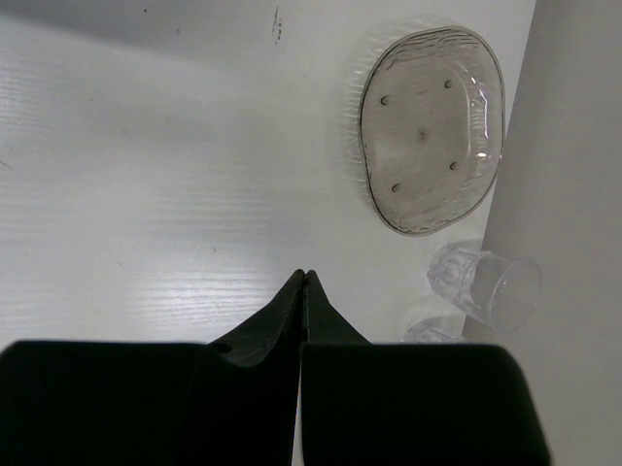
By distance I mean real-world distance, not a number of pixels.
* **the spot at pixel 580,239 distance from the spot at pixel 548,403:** 15 cm
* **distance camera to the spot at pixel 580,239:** 32 cm
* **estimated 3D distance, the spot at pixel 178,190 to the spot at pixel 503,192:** 29 cm
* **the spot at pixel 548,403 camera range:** 34 cm
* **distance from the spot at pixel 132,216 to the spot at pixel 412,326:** 25 cm
